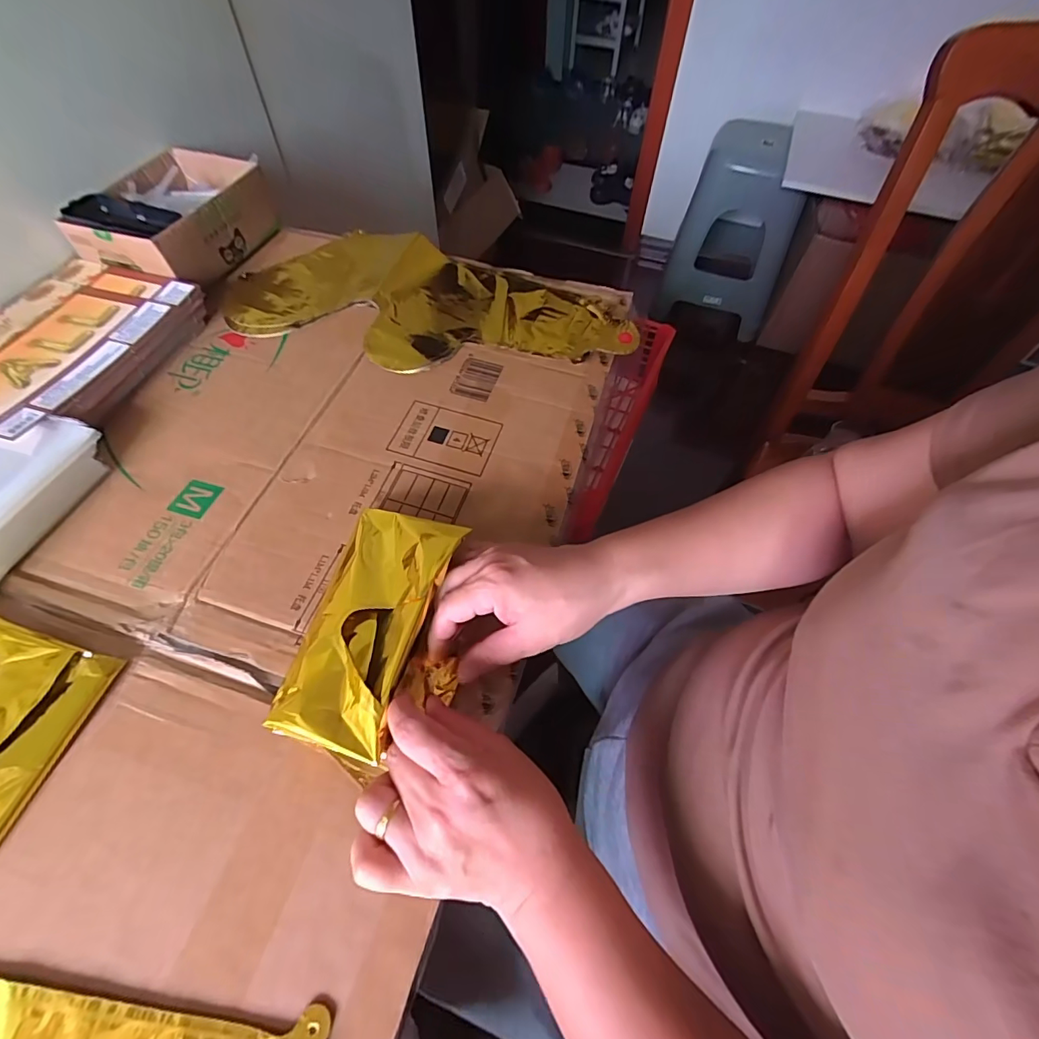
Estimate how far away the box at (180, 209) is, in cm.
55.3
